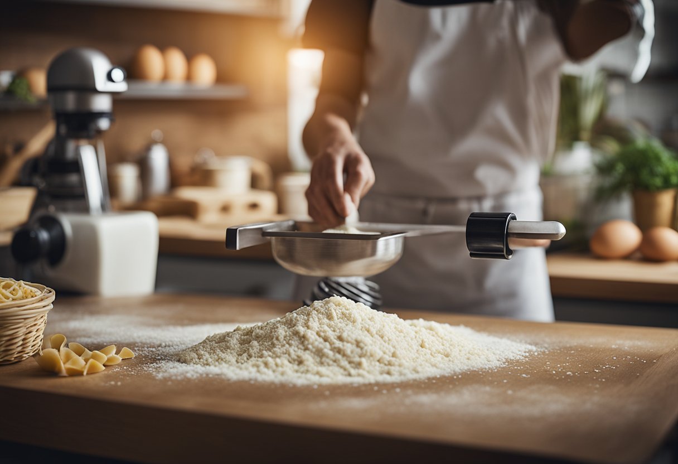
In the real world, how wide is the metal canister?
0.06 metres.

Which sits further from the lens, the metal canister or the pile of flour?
The metal canister.

distance the pile of flour @ (347, 348) and the potted plant @ (574, 154)
1.06 metres.

